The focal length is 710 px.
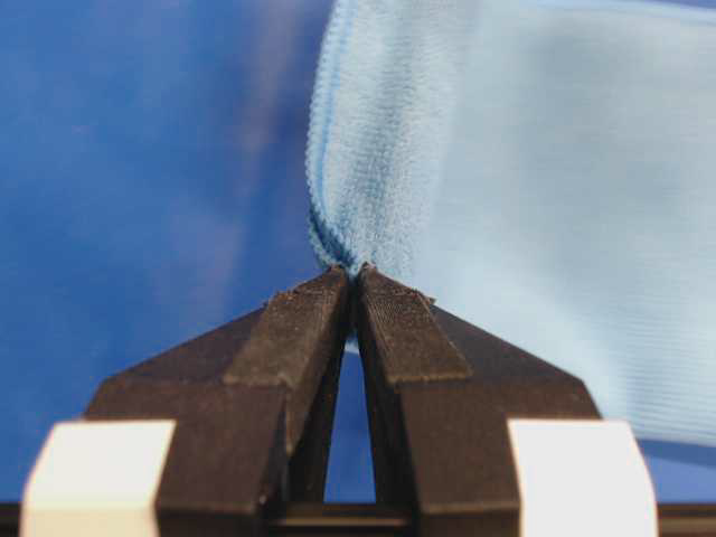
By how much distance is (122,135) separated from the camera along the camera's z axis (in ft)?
0.831

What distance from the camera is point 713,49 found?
21.8 centimetres

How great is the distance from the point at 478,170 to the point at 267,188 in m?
0.070

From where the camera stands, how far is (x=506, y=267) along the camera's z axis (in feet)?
0.685

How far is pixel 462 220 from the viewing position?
8.38 inches

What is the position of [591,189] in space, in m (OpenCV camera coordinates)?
(0.074, -0.022, 0.213)

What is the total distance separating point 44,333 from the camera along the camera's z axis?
236mm

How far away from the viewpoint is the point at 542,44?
0.739 ft

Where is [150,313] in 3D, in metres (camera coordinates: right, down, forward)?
(-0.063, 0.016, 0.232)

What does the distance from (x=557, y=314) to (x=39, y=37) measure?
0.713 ft

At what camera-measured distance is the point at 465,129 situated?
8.62 inches

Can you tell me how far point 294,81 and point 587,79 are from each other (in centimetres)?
9.7

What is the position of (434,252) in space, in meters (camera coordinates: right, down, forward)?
(0.026, -0.003, 0.210)

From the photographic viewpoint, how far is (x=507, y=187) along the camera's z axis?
0.706 feet

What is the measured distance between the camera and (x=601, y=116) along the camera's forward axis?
0.218 meters

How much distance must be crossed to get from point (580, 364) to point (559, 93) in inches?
3.32

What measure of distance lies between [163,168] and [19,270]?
61mm

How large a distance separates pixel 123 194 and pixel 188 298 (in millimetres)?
46
